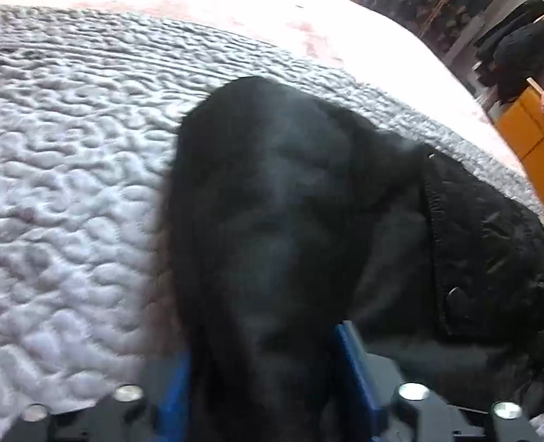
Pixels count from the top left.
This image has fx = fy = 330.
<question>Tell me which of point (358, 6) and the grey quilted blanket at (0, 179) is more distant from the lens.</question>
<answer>That's point (358, 6).</answer>
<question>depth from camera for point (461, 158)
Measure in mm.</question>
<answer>Close to 475 mm.</answer>
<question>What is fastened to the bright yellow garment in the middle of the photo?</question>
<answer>The garment is black, not yellow.</answer>
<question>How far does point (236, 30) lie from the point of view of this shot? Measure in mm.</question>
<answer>Point (236, 30) sits about 442 mm away.</answer>
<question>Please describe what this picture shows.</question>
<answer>A black garment with a buttoned flap lies on a grey quilted surface, with blurred parts of a gripper along the bottom edge.</answer>
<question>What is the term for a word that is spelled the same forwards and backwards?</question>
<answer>Such a word is called a palindrome.</answer>
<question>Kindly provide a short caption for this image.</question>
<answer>Dark garment on a textured quilt</answer>
